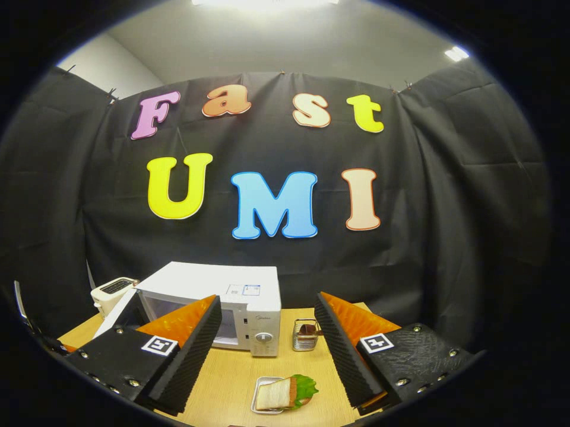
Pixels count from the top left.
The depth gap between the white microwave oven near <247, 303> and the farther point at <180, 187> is 297 mm.
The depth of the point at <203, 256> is 724 mm.
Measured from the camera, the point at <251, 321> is 384 mm away.
